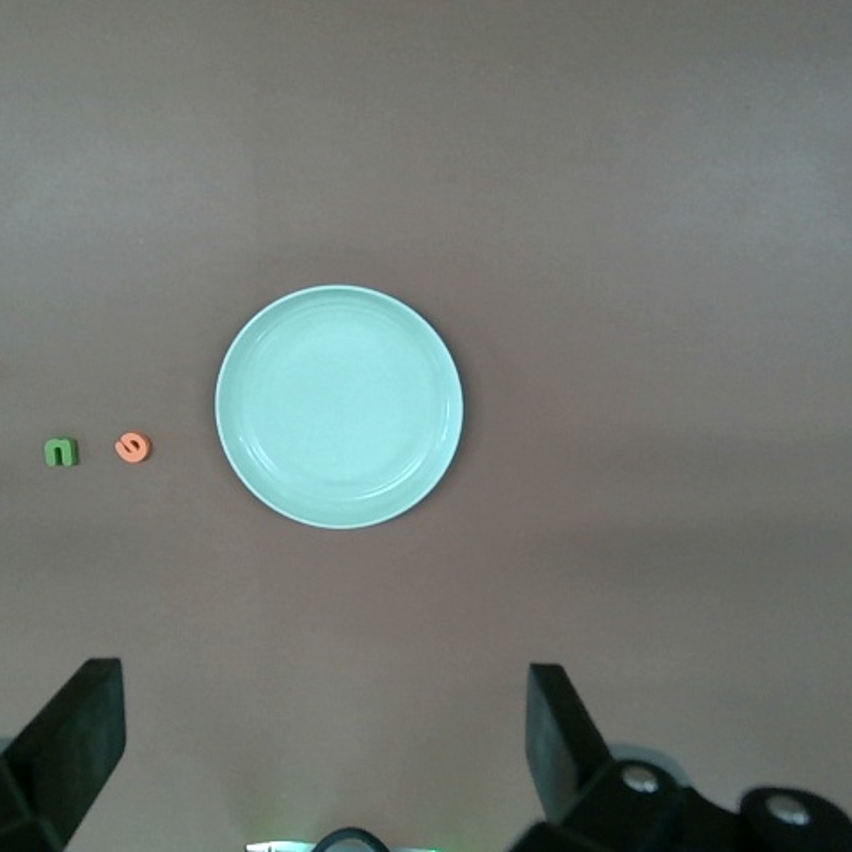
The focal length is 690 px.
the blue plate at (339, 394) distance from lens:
56.9 cm
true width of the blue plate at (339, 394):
19.8 cm
